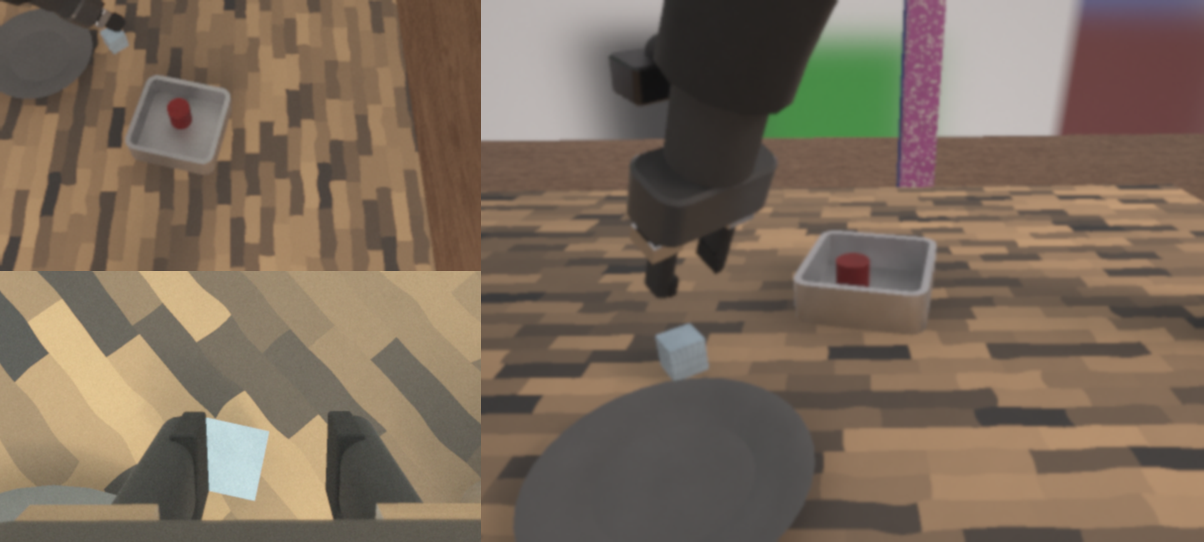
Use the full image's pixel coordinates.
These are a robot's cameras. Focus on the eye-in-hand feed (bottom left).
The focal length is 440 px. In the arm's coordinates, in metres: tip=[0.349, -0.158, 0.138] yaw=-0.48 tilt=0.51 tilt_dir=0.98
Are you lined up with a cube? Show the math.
Cube: pixel (235, 458)
Going straight down, the gripper lands at: (259, 463)
Gap right in the picture ≈ -0.009 m
Gap up in the picture ≈ 0.003 m
Picture right, in the arm's axes = (cos(yaw), sin(yaw)) = (cos(-0.48), sin(-0.48)) = (0.887, -0.462)
Picture up, in the arm's axes = (-sin(yaw), cos(yaw)) = (0.462, 0.887)
Move = gap right × picture right + gap up × picture up = -0.009 × (0.887, -0.462) + 0.003 × (0.462, 0.887) = (-0.007, 0.007) m
Goal = tip + move = (0.349, -0.158) + (-0.007, 0.007) = (0.342, -0.151) m
Length of the move = √((-0.007)² + 0.007²) = 0.010 m
Lined up (within 0.02 m)? 0.010 < 0.02, so yes
